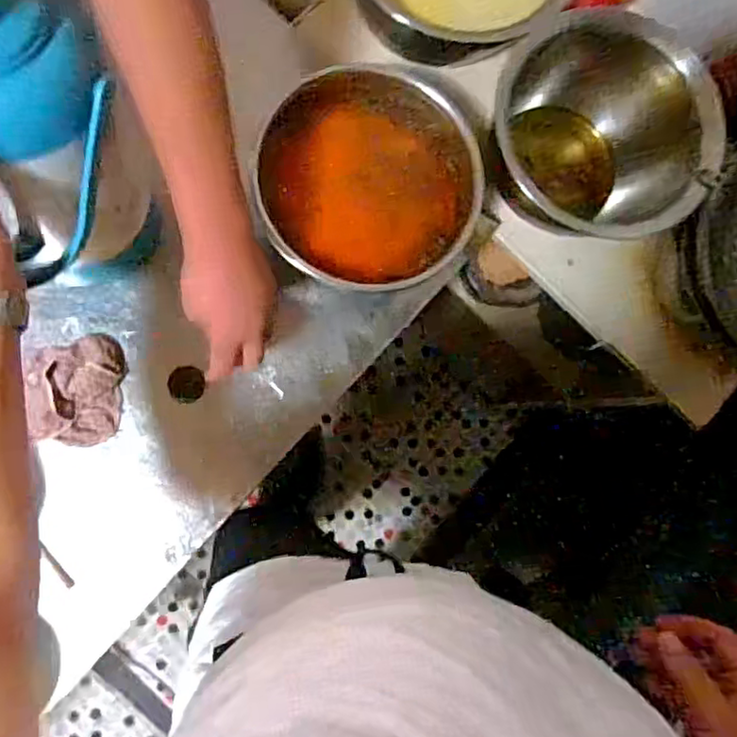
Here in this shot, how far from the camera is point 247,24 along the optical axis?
2.735ft

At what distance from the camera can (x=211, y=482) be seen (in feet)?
2.392

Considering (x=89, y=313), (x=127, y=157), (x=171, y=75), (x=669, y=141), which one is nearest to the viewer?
(x=171, y=75)

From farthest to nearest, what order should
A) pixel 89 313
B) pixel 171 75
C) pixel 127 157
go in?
1. pixel 89 313
2. pixel 127 157
3. pixel 171 75

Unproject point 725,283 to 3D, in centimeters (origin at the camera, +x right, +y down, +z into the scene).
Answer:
(42.9, -10.5, 80.3)

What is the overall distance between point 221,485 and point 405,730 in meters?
0.486

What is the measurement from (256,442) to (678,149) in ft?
2.030

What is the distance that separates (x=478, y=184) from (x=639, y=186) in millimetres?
263

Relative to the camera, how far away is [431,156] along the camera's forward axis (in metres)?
0.716

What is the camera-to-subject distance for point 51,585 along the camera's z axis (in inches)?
26.83

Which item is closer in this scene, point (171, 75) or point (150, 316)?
point (171, 75)

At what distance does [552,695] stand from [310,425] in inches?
18.80

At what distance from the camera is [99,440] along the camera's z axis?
70.3 centimetres

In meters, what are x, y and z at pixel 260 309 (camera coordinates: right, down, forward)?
(-0.107, -0.059, 0.606)

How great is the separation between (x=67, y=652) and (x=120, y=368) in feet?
1.041

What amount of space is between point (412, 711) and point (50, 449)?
1.802 ft

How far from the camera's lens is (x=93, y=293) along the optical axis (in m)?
0.704

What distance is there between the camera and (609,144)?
2.815ft

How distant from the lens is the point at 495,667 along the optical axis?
13.61 inches

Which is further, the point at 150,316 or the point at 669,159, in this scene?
the point at 669,159

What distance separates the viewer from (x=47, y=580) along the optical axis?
68.0 centimetres

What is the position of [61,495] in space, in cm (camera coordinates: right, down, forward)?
(-34.9, 14.4, 69.2)

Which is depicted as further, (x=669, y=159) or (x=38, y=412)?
(x=669, y=159)
